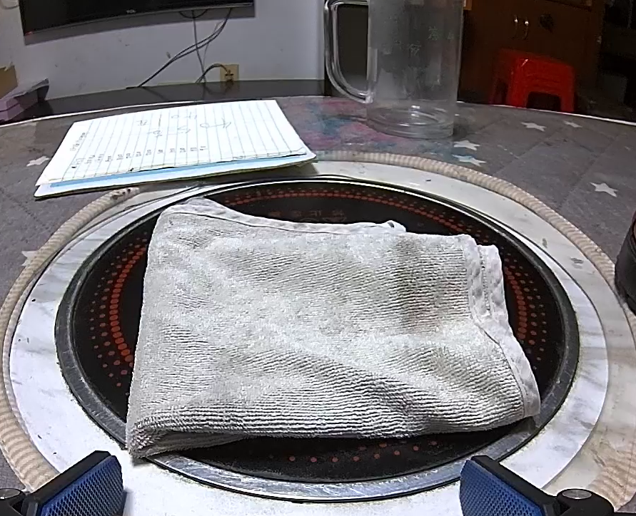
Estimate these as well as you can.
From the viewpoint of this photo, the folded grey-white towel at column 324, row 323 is twenty centimetres away.
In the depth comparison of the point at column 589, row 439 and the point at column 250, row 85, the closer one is the point at column 589, row 439.
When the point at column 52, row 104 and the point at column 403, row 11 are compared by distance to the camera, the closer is the point at column 403, row 11.
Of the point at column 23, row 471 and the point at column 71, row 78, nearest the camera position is the point at column 23, row 471.
